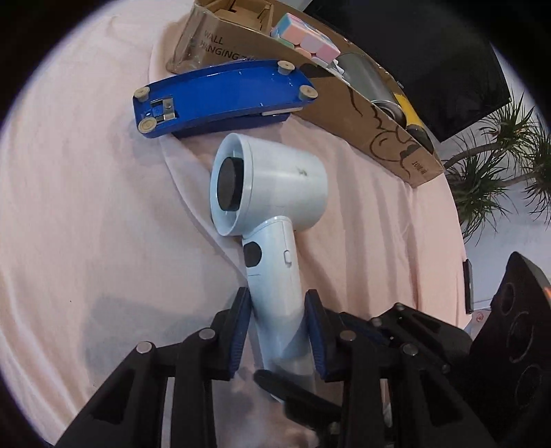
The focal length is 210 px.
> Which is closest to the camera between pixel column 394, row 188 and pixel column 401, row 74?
Pixel column 394, row 188.
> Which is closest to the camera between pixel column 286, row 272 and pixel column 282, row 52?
Pixel column 286, row 272.
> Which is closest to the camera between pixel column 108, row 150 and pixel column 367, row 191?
Pixel column 108, row 150.
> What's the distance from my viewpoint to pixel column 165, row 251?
About 113 millimetres.
